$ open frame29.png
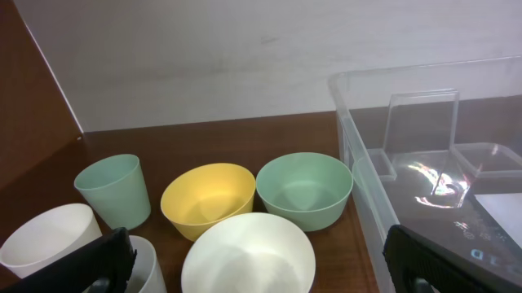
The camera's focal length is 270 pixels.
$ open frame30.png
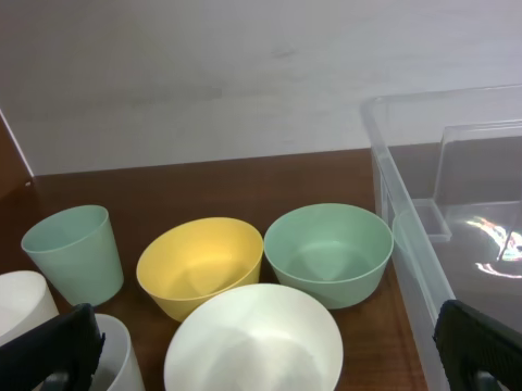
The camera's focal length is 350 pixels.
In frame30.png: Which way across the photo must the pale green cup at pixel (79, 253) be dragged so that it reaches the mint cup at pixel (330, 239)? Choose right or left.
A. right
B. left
A
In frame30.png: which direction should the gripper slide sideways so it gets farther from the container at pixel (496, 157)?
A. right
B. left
B
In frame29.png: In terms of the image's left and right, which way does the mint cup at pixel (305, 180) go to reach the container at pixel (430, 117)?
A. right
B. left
A
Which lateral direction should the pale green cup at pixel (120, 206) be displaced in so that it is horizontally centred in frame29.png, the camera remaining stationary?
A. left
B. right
B
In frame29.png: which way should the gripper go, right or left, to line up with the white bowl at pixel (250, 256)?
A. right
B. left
B
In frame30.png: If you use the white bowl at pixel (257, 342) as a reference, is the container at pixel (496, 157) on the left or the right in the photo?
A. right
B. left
A
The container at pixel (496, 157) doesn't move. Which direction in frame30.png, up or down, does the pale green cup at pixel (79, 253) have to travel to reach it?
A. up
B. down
A
